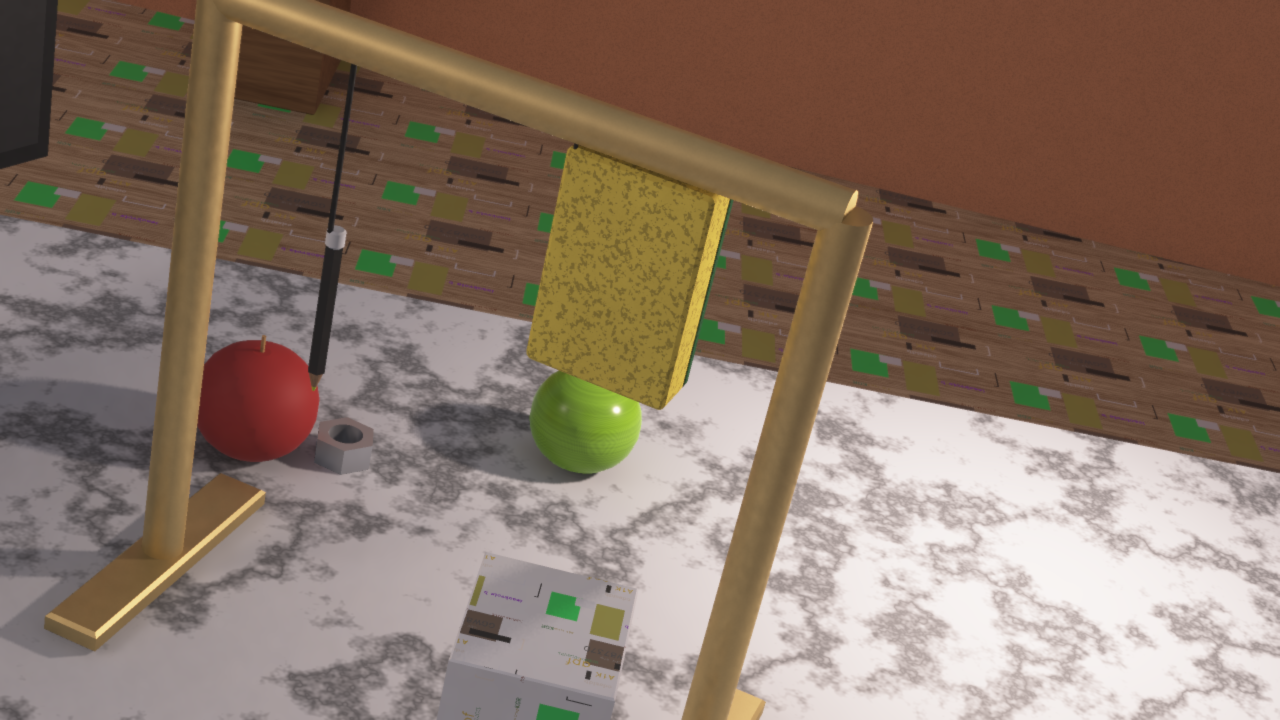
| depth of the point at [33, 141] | 1.20 m |
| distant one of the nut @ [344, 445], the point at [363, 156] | the point at [363, 156] |
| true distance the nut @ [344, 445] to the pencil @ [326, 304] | 0.23 m |
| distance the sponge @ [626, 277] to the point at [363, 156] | 2.54 m |
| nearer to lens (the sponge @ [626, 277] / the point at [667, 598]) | the sponge @ [626, 277] |
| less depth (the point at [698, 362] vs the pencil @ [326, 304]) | the pencil @ [326, 304] |
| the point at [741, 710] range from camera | 1.03 m |
